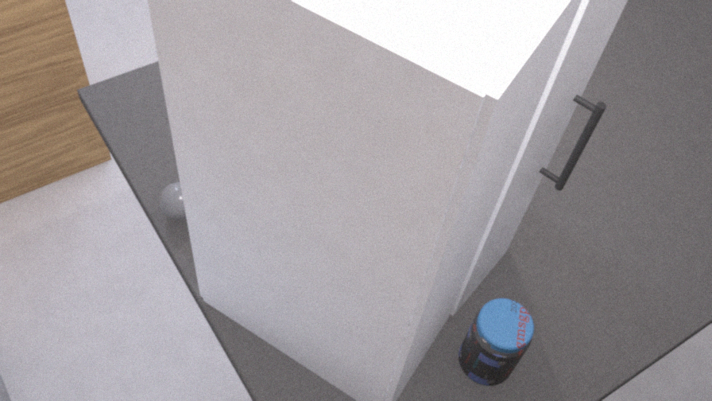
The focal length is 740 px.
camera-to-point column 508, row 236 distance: 1065 millimeters
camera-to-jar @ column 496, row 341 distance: 925 millimeters
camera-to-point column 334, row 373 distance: 969 millimeters
